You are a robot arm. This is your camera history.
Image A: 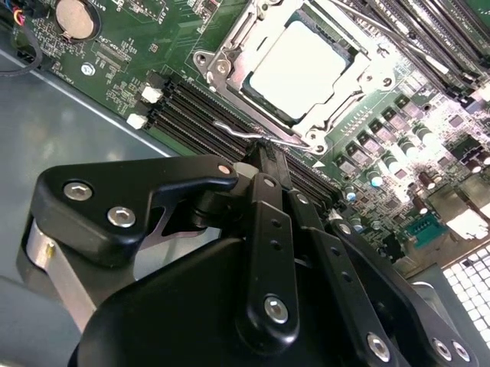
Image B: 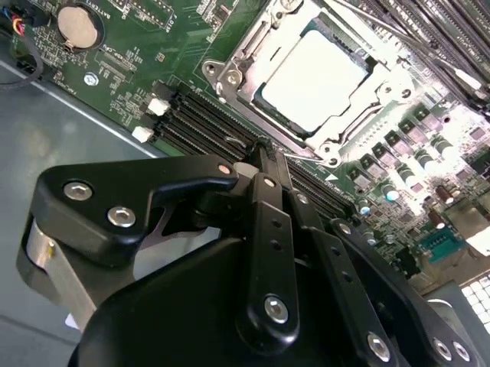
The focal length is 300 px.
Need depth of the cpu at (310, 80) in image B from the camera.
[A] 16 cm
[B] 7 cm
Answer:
A
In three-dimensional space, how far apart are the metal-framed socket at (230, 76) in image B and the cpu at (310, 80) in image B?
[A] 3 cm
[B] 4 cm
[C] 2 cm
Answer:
B
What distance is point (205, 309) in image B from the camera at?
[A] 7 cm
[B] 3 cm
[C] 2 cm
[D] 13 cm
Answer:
A
